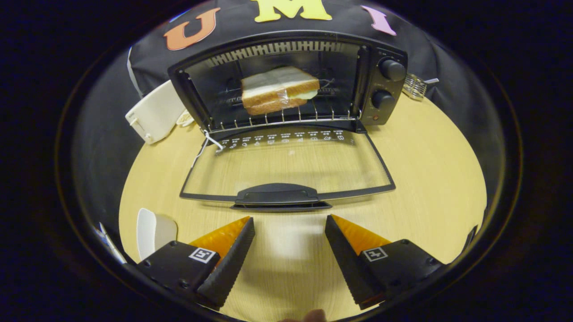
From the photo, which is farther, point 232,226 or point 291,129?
point 291,129

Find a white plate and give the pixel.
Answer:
(154, 230)

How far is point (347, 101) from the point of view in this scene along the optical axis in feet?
0.671

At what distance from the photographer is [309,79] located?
16.7 cm

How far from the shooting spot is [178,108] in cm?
33.6

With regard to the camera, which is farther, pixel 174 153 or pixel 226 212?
pixel 174 153

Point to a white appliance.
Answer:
[154, 112]

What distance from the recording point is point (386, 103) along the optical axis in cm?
16.1

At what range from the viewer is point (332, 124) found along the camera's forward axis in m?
0.224

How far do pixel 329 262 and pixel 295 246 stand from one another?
4.8 cm

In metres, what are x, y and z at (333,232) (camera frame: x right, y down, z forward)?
(0.044, 0.078, 0.116)

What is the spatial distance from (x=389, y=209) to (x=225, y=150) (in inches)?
11.15

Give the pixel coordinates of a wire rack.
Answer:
(415, 86)

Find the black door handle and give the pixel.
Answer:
(279, 195)

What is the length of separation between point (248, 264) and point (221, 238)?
0.234ft

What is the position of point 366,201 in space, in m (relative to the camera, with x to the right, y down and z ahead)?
(0.106, 0.062, 0.163)

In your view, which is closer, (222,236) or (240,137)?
(222,236)

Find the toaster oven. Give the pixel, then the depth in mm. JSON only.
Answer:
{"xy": [385, 85], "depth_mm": 141}

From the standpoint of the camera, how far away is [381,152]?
0.205m

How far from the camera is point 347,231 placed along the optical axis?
0.339 ft

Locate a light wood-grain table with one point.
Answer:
(425,179)

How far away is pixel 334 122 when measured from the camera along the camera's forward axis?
0.736 ft

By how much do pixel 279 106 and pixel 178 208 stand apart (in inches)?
9.67
